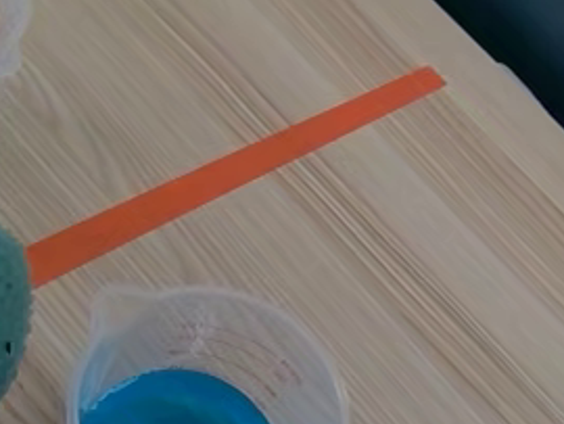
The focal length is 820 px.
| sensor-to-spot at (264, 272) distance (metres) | 0.421 |
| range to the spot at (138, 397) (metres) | 0.334 |
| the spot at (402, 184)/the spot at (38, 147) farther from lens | spot at (402, 184) |
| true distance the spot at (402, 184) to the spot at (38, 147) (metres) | 0.200 |
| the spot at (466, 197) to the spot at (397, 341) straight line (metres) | 0.124 |
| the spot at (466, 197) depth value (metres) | 0.503 |
